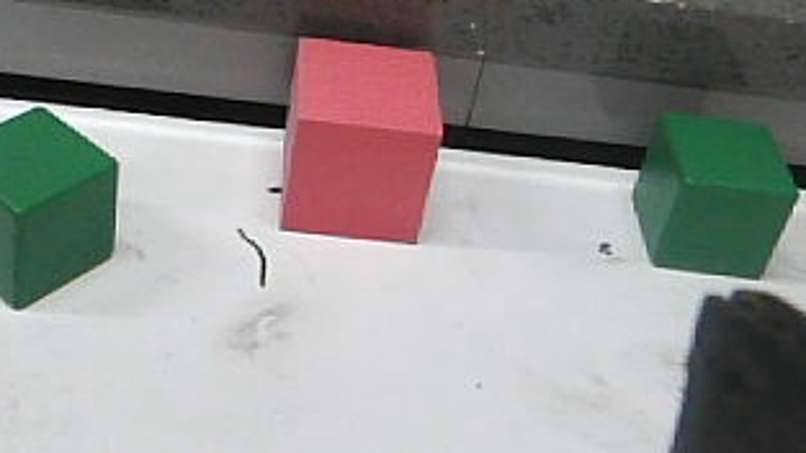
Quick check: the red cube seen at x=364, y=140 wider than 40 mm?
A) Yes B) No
A
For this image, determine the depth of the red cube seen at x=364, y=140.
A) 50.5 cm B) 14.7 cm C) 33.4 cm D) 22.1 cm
A
